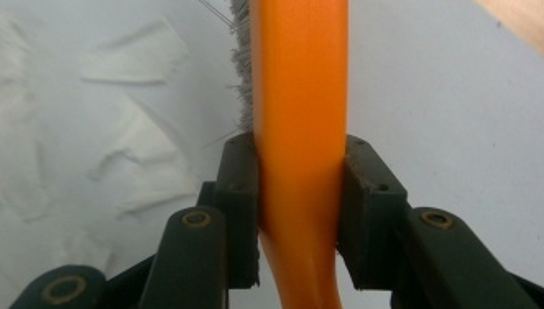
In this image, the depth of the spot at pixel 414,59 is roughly 21 cm.
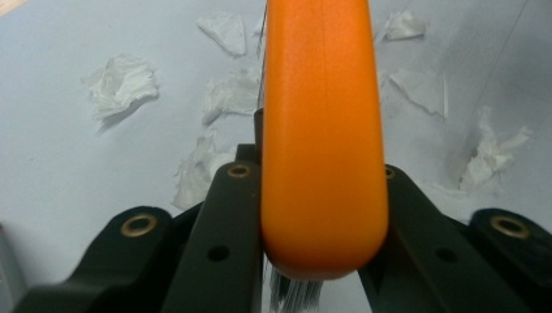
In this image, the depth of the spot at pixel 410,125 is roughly 21 cm.
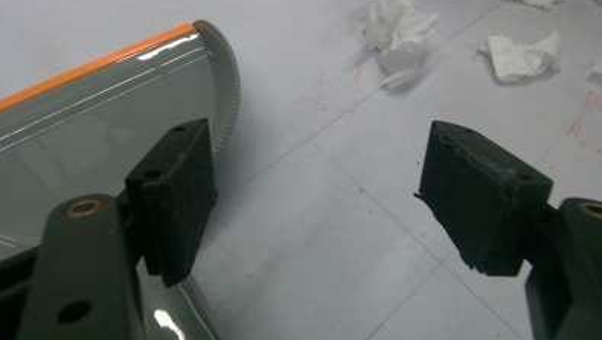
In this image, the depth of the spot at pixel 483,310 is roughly 14 cm.
